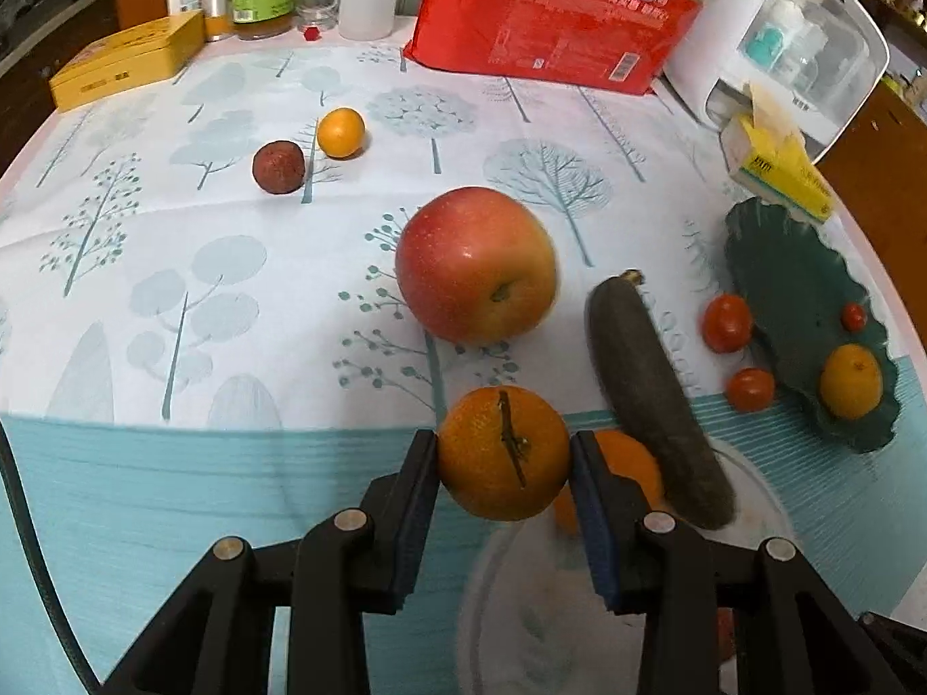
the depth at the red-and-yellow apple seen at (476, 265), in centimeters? 15.2 centimeters from the camera.
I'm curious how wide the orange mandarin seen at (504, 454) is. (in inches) It measures about 1.3 inches.
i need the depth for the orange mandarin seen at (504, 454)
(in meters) It's 0.099 meters away.
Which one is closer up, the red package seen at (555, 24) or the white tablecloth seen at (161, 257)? Pretty sure it's the white tablecloth.
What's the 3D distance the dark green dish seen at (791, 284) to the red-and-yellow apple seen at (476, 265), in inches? 12.0 inches
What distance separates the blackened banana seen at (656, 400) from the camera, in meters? That's 0.174 meters.
